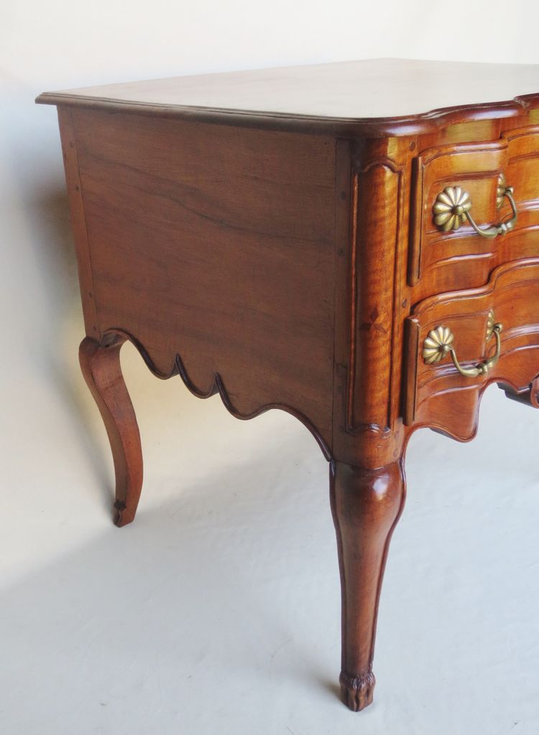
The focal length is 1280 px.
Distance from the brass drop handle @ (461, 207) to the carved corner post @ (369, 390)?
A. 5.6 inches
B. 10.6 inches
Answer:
B
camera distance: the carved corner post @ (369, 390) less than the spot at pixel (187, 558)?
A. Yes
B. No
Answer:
A
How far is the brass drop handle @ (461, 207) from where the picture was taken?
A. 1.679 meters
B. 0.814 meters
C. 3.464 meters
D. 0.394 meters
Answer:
A
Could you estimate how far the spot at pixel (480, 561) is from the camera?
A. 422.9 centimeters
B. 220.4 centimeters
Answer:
B
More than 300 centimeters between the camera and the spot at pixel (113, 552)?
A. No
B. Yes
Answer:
A
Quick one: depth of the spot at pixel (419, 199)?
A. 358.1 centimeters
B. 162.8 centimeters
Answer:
B
